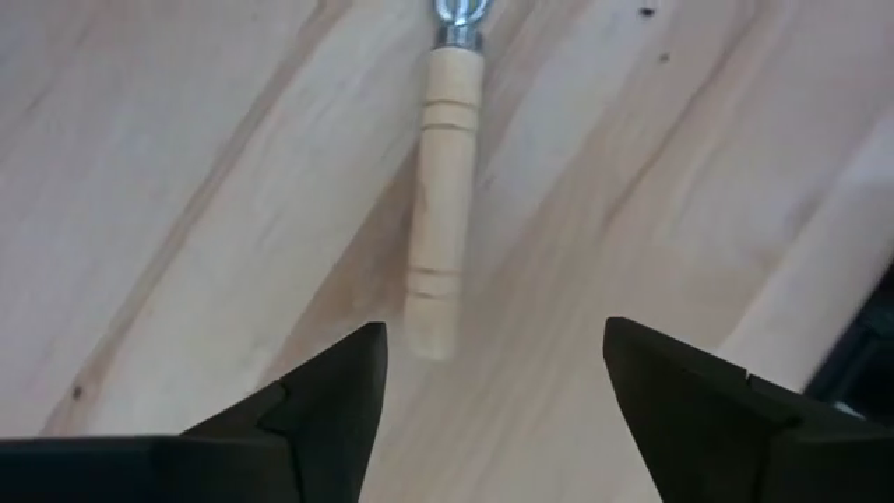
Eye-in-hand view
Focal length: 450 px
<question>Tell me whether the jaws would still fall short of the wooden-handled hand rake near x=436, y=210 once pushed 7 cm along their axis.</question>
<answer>No.</answer>
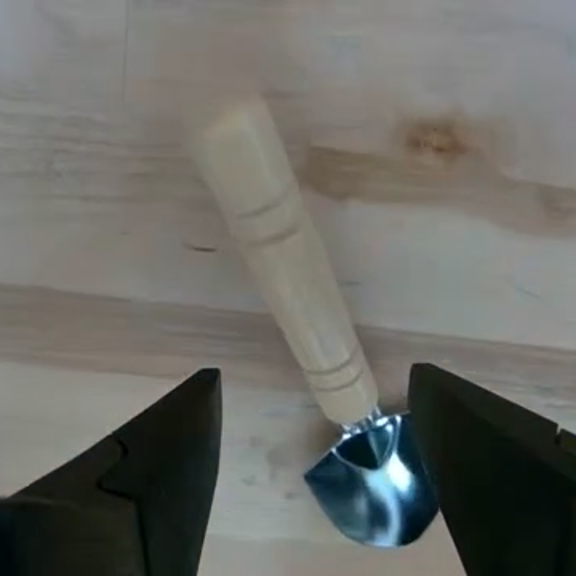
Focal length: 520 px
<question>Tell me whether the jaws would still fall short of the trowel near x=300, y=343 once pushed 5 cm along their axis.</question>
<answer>No.</answer>
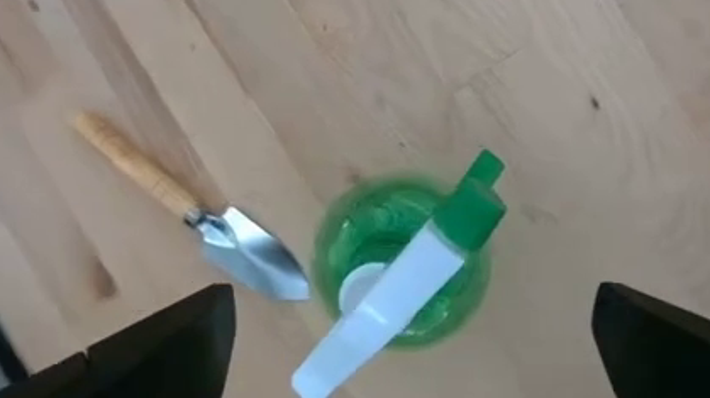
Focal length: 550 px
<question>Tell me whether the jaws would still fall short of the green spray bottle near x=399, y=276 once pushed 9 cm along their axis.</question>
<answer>No.</answer>
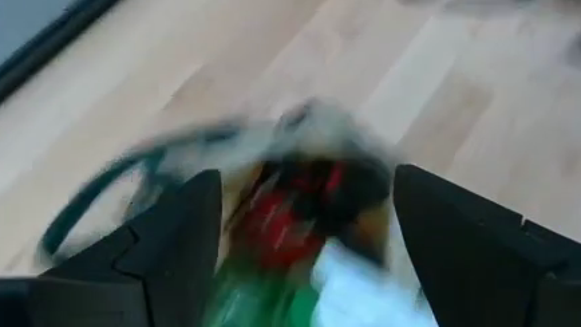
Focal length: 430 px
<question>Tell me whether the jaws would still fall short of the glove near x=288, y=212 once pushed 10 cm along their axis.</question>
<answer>Yes.</answer>
